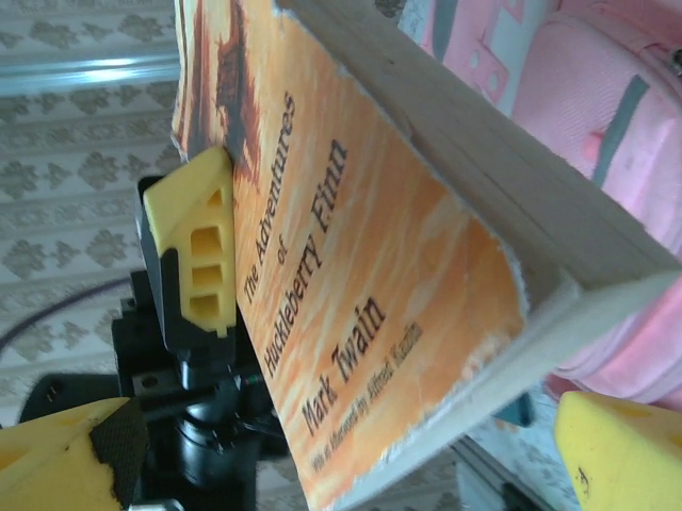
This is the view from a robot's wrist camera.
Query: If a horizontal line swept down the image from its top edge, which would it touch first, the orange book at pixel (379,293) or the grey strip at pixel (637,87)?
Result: the grey strip
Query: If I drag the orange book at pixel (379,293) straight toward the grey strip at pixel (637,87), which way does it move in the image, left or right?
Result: right
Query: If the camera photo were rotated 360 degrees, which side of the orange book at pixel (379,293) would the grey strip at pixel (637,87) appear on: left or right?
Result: right
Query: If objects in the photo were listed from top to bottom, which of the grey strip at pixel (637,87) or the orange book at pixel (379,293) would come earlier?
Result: the grey strip
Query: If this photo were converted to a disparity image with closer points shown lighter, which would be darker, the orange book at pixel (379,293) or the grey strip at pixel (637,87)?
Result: the grey strip
